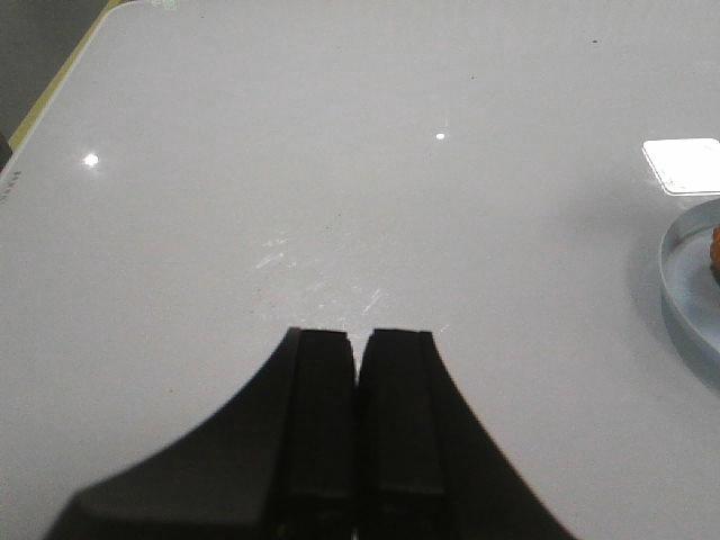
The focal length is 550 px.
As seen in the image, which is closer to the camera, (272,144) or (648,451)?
(648,451)

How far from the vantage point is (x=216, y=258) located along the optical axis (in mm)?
449

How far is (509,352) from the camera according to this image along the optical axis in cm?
37.4

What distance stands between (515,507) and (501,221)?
15.96 inches

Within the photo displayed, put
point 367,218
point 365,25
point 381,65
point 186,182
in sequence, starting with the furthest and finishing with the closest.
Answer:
point 365,25
point 381,65
point 186,182
point 367,218

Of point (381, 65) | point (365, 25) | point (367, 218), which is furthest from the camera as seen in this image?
point (365, 25)

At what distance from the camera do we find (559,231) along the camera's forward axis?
44.7cm

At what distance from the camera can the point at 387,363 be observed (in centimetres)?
10.0

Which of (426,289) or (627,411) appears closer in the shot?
(627,411)

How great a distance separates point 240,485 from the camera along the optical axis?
0.07 meters

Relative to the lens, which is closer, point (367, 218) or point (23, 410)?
point (23, 410)

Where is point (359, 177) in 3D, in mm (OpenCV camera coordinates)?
(-1, -62, 508)

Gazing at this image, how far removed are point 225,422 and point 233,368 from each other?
0.31m

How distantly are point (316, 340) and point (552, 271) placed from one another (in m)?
0.35

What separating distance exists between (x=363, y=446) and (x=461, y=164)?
1.478 ft

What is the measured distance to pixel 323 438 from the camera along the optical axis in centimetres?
8.0

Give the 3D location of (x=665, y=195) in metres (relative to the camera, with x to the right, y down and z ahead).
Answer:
(0.256, -0.042, 0.467)

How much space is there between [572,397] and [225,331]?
0.783 ft

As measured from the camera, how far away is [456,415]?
87mm

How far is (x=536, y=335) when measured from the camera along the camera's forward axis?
0.38 meters

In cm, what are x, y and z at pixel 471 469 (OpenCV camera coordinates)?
(1.5, 3.0, 7.5)

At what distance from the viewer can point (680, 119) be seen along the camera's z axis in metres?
0.54

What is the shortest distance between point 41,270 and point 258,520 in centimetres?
46.3
